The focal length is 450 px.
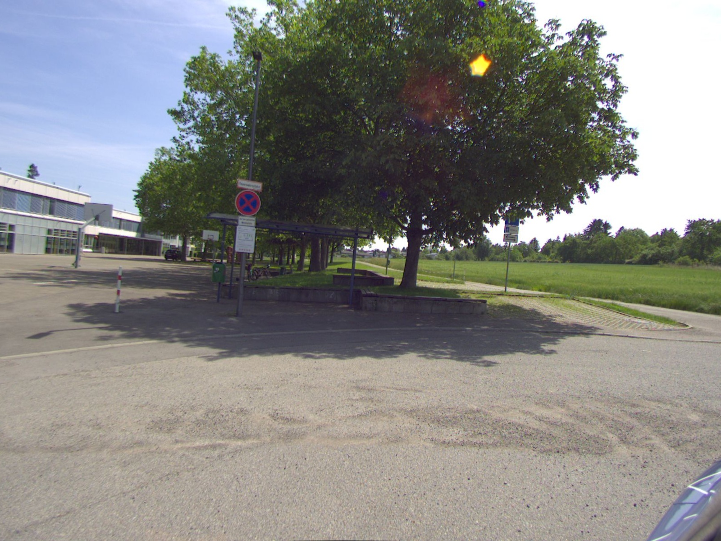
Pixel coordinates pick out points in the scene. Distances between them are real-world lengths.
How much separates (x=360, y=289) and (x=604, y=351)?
8.59 metres

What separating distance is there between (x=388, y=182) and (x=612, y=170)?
23.9ft

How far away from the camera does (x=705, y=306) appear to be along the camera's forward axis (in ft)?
58.8

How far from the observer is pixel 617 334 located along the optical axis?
34.9ft

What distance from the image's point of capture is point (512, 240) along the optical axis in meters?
18.7

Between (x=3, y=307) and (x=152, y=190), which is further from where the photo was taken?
(x=152, y=190)

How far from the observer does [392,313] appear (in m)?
12.5

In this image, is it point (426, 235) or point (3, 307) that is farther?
point (426, 235)

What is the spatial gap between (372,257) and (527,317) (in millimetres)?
67448

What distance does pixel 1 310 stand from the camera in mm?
9149

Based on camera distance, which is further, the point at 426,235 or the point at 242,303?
the point at 426,235

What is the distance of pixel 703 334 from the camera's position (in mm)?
11194

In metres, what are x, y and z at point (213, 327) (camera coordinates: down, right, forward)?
(1.14, -3.05, 9.15)

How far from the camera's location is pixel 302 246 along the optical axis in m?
46.7

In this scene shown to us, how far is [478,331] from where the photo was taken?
10393 millimetres

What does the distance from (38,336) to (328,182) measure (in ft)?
27.7

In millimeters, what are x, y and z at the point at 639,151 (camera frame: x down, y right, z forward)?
(-3295, 8031, 13185)

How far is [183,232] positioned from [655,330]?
55046 millimetres

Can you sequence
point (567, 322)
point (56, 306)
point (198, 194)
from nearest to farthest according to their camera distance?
point (56, 306) → point (567, 322) → point (198, 194)

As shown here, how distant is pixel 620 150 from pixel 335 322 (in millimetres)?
9914

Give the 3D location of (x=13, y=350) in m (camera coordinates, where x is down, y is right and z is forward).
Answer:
(1.13, -5.08, 6.36)

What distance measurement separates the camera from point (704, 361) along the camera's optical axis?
25.5ft

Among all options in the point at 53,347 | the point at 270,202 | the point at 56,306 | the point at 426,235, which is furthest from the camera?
the point at 426,235
